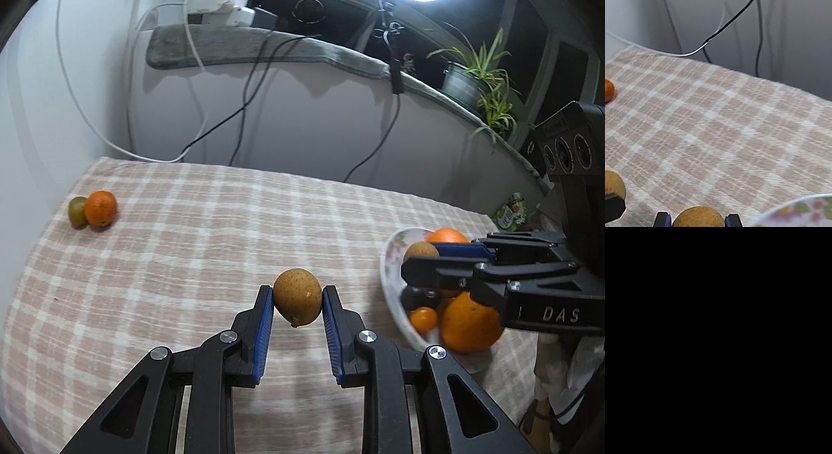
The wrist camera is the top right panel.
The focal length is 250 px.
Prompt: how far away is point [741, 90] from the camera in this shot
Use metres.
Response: 0.297 metres

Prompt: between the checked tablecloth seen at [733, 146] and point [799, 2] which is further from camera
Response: Point [799, 2]

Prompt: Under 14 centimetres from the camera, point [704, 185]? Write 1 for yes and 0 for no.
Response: 0

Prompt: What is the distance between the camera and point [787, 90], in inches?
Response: 11.5 inches

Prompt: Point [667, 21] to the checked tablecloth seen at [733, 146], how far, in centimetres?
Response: 40.2 centimetres

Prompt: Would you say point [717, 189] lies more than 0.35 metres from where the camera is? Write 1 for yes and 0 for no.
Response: 0

